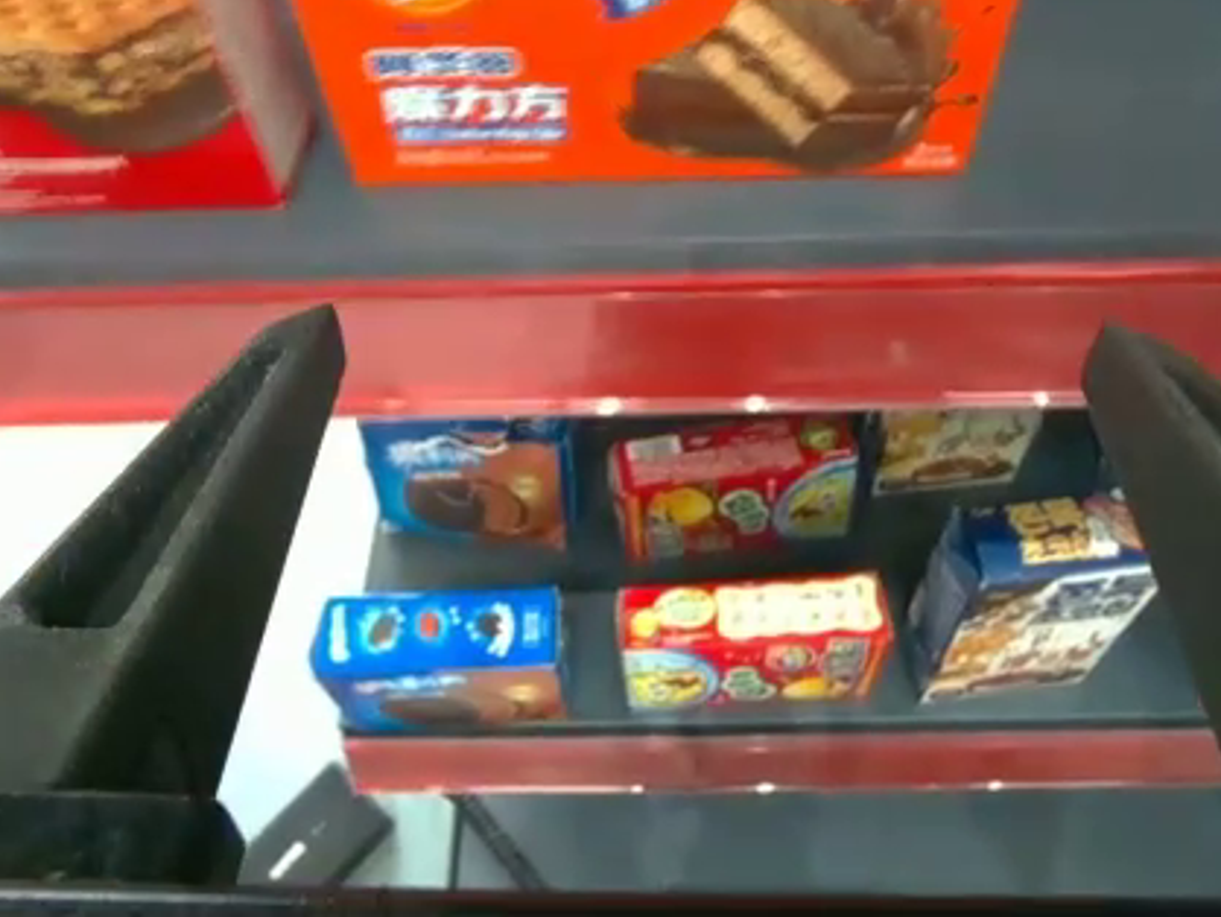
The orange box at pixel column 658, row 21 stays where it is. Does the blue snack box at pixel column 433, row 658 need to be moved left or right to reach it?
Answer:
right
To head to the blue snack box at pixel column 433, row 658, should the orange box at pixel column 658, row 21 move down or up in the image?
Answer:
down
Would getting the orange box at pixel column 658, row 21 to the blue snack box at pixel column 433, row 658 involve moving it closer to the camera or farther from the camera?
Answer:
farther
